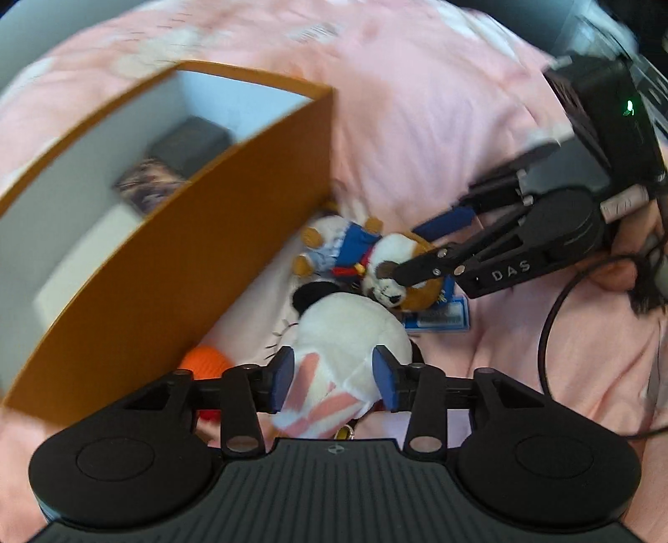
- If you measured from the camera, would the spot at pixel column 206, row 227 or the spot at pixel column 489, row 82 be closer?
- The spot at pixel column 206, row 227
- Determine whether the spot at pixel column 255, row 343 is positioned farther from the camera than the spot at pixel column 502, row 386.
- Yes
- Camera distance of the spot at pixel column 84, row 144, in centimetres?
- 20.9 cm
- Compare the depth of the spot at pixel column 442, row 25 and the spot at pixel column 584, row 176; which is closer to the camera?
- The spot at pixel column 584, row 176
